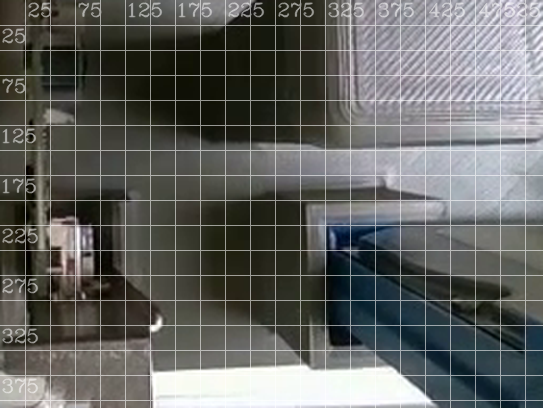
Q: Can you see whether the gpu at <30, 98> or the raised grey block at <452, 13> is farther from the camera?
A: The gpu is the farther one.
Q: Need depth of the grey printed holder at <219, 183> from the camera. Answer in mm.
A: It's roughly 230 mm from the lens.
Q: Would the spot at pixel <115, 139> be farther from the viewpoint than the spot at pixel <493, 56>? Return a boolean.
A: True
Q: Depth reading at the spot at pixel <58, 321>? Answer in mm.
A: Looks like 118 mm.
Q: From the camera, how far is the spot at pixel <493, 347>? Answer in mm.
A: It's about 129 mm away.
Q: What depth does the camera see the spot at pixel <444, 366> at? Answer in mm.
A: It's 145 mm away.
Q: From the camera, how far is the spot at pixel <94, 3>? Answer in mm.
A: About 219 mm from the camera.
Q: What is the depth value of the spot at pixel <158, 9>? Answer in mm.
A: 222 mm or so.
